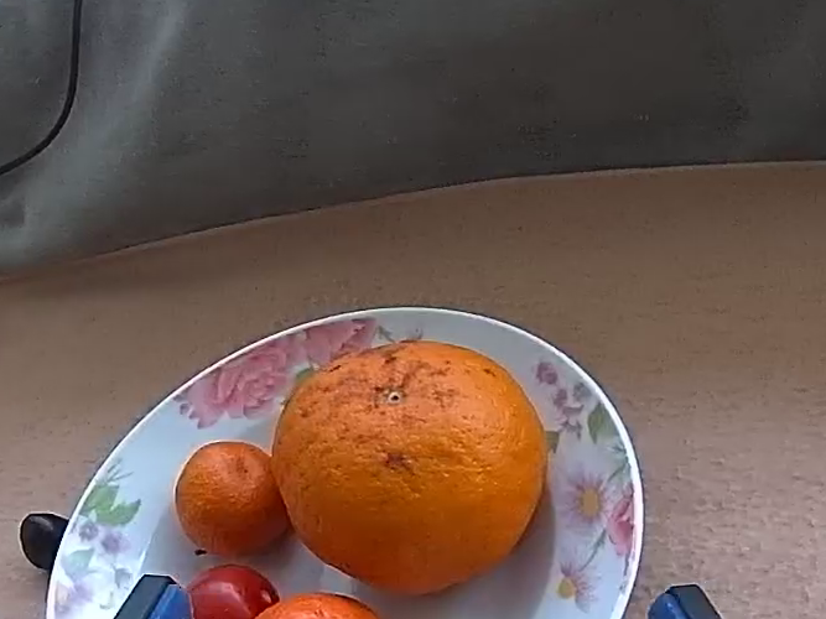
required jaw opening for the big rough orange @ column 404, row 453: 6.8 cm
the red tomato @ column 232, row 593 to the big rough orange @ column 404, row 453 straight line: 6.5 cm
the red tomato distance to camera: 20.0 cm
